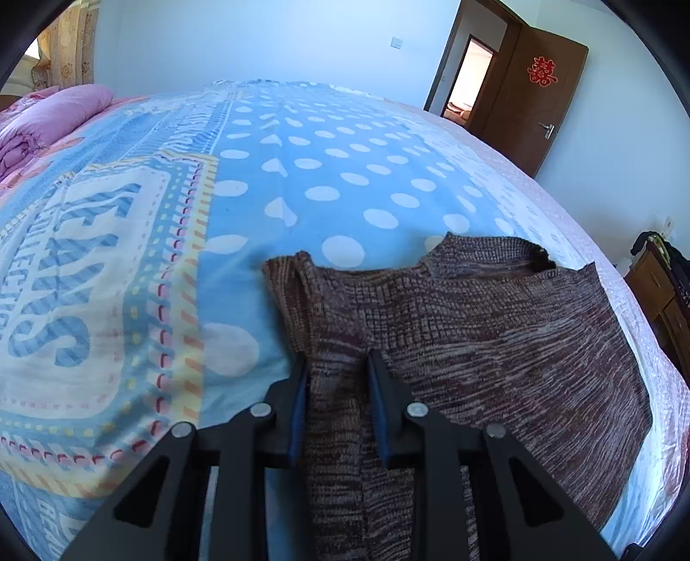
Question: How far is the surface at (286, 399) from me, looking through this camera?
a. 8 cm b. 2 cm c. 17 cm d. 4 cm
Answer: a

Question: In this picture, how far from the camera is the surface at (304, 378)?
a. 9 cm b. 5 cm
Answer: a

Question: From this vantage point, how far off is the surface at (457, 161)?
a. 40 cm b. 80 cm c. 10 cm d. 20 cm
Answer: a

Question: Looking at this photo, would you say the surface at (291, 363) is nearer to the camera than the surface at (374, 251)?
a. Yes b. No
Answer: a

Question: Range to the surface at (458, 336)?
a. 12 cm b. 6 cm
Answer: a

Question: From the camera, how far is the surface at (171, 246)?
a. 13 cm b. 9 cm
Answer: a

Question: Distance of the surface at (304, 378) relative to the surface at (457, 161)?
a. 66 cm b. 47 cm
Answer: b

